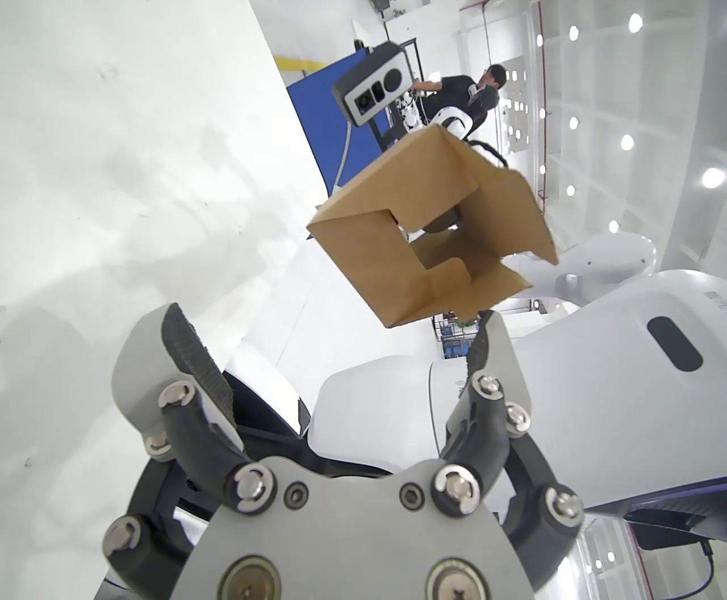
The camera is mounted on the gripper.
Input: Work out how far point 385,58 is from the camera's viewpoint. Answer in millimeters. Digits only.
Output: 219
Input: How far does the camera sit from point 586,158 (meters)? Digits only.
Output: 5.296
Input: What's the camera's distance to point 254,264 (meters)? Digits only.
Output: 0.373
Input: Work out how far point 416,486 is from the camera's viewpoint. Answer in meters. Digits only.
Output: 0.061
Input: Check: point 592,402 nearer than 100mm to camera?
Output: no
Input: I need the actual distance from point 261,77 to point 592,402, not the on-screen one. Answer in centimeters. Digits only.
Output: 68.5
